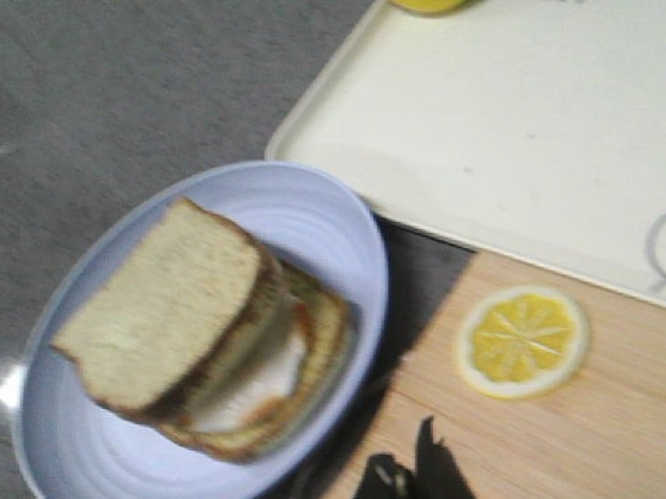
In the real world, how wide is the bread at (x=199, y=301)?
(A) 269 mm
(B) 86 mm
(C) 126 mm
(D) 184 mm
(C)
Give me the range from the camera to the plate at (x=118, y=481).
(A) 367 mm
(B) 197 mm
(A)
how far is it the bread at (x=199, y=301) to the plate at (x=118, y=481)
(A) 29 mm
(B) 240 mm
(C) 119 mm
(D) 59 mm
(C)
